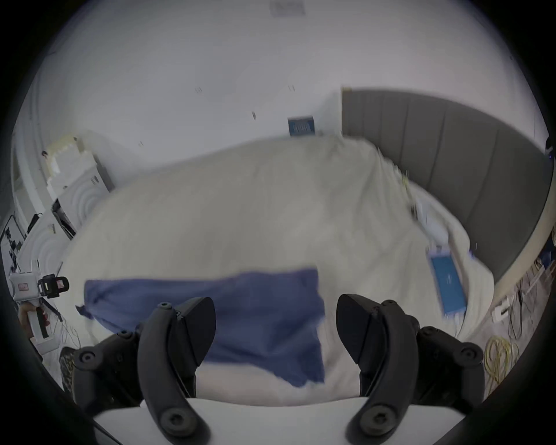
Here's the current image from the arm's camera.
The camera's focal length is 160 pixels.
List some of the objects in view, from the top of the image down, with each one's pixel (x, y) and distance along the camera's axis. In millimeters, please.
1. small dark blue box: [299, 126]; 1022 mm
2. blue cloth: [269, 322]; 221 mm

